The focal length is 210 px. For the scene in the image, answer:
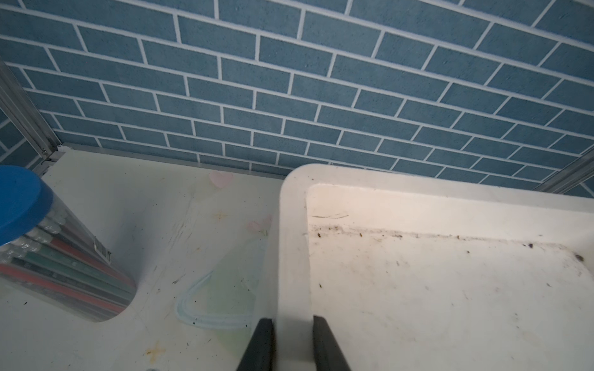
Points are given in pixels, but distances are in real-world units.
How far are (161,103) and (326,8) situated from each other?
323mm

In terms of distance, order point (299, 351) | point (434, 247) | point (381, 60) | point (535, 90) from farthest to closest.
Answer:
point (535, 90), point (381, 60), point (434, 247), point (299, 351)

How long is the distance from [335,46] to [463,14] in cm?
17.7

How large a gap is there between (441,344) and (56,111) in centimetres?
66.5

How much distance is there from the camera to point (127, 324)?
0.273m

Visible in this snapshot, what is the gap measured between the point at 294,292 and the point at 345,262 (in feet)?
0.203

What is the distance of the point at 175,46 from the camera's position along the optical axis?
34.5 centimetres

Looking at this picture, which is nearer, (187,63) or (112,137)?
(187,63)

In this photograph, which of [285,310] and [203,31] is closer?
[285,310]

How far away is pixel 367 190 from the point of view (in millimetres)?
135

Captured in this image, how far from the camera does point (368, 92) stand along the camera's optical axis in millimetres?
394

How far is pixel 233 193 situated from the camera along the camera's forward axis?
447 mm

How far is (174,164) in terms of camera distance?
45.9 cm

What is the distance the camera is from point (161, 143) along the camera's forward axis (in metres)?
0.468

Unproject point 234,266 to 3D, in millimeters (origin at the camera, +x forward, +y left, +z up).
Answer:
(352, 106, -128)

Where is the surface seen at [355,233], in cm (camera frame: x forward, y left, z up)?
(15.3, -4.1, -3.3)

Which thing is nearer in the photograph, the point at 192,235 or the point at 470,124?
the point at 192,235

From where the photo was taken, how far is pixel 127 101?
0.404 meters

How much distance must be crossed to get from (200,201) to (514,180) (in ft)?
2.427

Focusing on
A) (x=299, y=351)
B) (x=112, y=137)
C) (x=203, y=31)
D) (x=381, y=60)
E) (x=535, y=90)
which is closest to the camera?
(x=299, y=351)

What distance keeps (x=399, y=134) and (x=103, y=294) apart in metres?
0.535

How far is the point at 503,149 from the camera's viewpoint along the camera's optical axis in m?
0.482

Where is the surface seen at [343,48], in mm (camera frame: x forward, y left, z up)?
(349, -72, 198)
